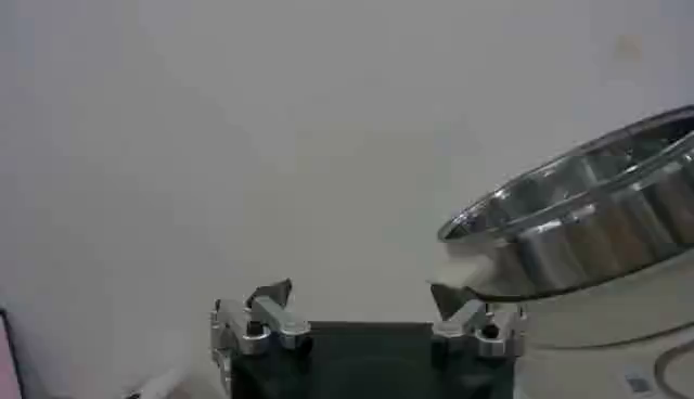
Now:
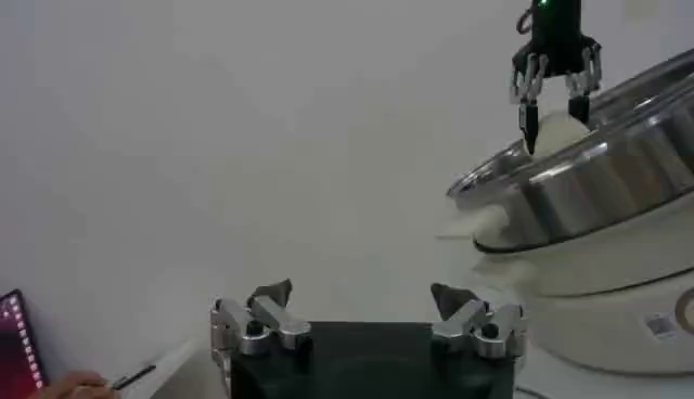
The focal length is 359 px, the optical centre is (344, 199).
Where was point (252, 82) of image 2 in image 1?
[252, 111]
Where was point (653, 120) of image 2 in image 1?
[637, 186]
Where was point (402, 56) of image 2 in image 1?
[401, 91]
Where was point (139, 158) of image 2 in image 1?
[136, 181]
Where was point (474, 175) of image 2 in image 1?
[464, 215]
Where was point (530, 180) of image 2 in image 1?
[519, 235]
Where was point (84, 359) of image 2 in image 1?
[67, 382]
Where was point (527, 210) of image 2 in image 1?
[516, 263]
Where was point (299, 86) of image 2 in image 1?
[299, 116]
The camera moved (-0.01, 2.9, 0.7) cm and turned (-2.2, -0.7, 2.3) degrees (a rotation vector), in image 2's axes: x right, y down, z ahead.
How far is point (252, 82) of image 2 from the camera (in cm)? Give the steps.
In image 1: (252, 111)
Lens distortion: small
Corrected for the turn = (252, 111) rotated by (2.2, 0.7, -2.3) degrees = (252, 100)
Disparity in y = 100 − 82 = 18 px
Pixels from centre = 100 − 199 = -99 px
Depth = (focal length × move down − pixels from centre × move ahead) ÷ disparity = (359 × 2.9 − (-99) × 0.7) ÷ 18 = (1041.1 − (-69.3)) ÷ 18 = 1110.4 ÷ 18 = 61.7 cm
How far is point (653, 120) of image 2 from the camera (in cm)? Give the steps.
In image 1: (637, 186)
Lens distortion: small
Corrected for the turn = (637, 186) rotated by (2.2, 0.7, -2.3) degrees = (644, 160)
Disparity in y = 160 − 120 = 40 px
Pixels from centre = 160 − 199 = -39 px
Depth = (focal length × move down − pixels from centre × move ahead) ÷ disparity = (359 × 2.9 − (-39) × 0.7) ÷ 40 = (1041.1 − (-27.3)) ÷ 40 = 1068.4 ÷ 40 = 26.7 cm
